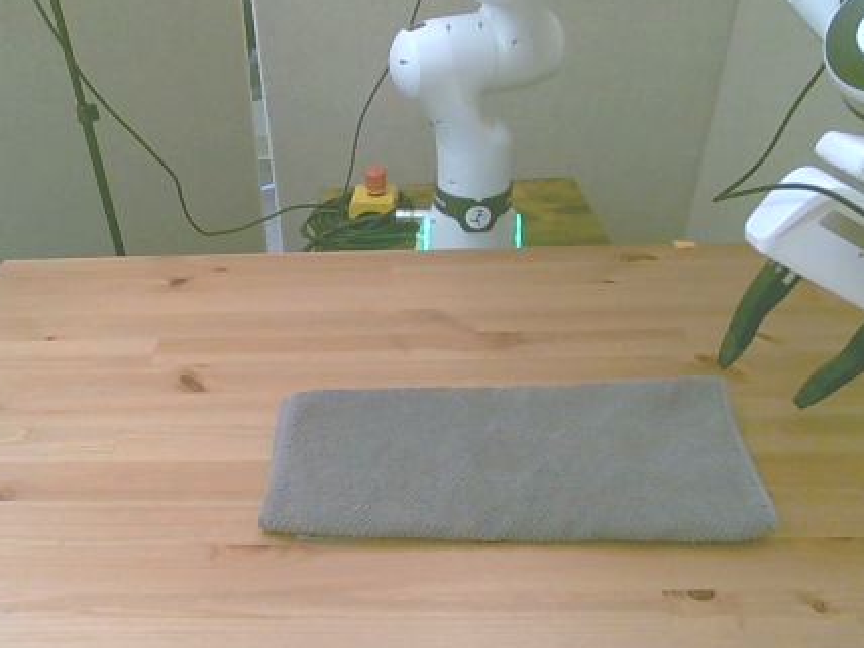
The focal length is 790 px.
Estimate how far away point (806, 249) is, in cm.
60.6
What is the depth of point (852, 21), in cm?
58.7
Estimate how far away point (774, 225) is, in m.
0.598
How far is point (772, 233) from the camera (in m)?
0.600
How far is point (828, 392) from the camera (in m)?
0.670
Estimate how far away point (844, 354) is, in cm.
66.3
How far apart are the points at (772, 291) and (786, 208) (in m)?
0.072
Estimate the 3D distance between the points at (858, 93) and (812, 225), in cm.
11.0
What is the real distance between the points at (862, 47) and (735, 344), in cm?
24.1
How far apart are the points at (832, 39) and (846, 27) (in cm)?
1.4
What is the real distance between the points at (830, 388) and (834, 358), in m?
0.026
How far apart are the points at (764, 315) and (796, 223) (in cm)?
8.3
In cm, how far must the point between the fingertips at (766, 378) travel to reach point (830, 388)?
5.1
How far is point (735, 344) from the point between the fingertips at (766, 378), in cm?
5.3
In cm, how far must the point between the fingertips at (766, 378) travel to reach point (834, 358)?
5.8
